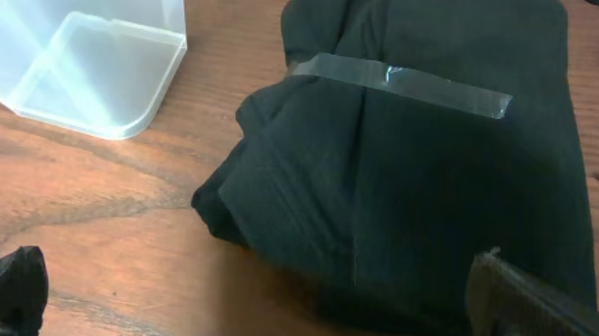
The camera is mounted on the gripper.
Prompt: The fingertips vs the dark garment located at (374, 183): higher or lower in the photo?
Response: Lower.

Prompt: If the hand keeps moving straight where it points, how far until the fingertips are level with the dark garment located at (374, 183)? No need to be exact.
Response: Around 6 cm.

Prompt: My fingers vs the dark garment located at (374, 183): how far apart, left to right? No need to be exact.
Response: Right by 4 cm.

